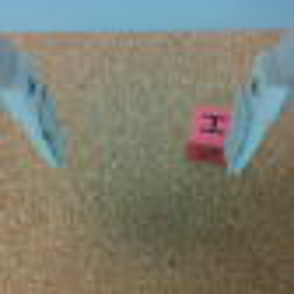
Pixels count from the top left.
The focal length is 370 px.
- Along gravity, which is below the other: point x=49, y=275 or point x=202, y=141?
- point x=49, y=275
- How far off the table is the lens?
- approx. 11.3 inches
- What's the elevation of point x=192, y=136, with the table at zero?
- approx. 1.3 inches
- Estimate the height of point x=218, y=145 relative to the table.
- approx. 1.3 inches
